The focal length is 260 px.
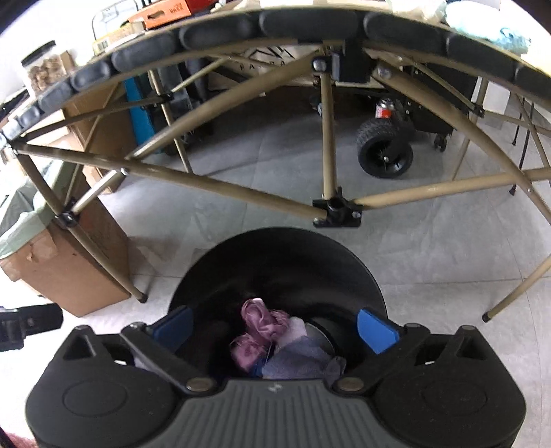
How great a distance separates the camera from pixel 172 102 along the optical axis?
23.28 inches

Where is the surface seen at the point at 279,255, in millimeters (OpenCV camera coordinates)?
(4, 9, 320)

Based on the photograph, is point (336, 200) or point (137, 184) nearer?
point (336, 200)

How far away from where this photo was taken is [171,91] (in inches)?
20.66

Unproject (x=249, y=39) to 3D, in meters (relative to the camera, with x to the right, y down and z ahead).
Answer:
(-0.009, -0.067, 0.062)

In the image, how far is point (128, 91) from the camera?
65.2 centimetres

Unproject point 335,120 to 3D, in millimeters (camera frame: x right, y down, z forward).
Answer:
(238, -519, 927)

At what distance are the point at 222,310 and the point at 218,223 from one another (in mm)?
376

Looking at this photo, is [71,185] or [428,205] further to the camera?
[428,205]

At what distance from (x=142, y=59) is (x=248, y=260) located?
10.40 inches

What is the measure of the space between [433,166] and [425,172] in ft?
0.206

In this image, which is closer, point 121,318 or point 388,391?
point 388,391

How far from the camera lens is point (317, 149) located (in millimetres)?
818

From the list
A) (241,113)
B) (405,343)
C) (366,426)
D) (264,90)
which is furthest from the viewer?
(241,113)

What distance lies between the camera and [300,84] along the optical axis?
0.599 metres

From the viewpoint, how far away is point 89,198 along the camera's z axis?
266 millimetres

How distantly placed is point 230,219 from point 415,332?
627 millimetres

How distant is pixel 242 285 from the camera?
0.342 meters

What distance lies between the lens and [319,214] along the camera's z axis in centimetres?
24.1

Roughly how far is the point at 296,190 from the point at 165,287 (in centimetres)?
43.4

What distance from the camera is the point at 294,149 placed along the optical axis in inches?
32.55

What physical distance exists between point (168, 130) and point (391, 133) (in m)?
0.594

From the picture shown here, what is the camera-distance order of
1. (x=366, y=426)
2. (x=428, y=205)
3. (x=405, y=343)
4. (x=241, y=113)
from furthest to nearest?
1. (x=241, y=113)
2. (x=428, y=205)
3. (x=405, y=343)
4. (x=366, y=426)
